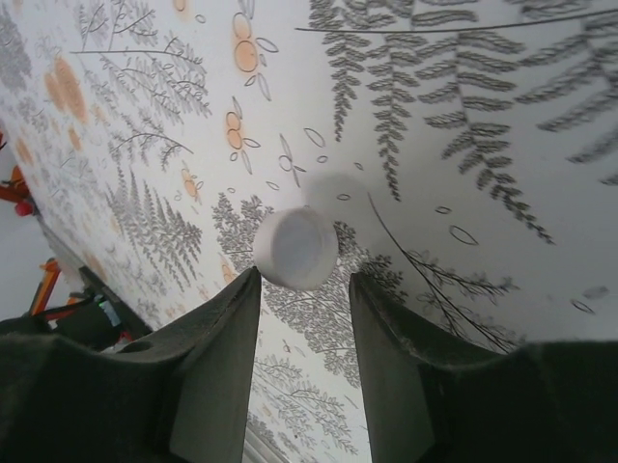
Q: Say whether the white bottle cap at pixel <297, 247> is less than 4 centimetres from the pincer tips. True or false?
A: true
